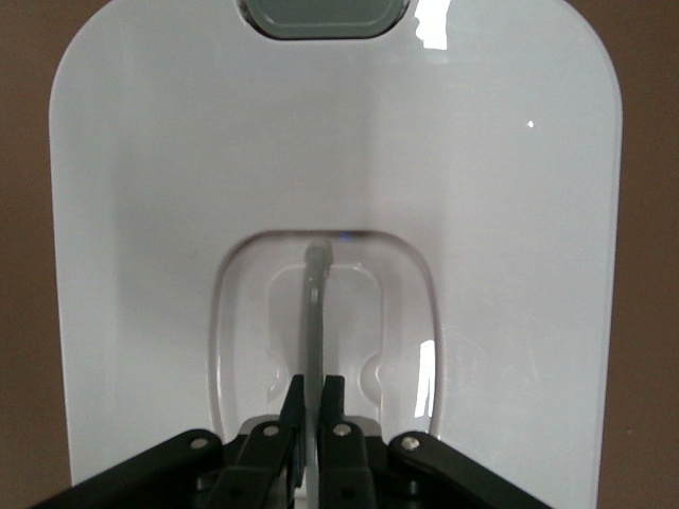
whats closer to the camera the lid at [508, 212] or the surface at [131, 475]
surface at [131, 475]
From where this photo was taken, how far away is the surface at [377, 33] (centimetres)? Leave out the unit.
15.6
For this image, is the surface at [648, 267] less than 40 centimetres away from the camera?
Yep
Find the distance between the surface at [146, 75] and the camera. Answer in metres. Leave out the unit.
0.160
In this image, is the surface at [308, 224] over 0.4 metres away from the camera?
Nope
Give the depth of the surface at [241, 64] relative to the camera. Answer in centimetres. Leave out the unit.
15.9
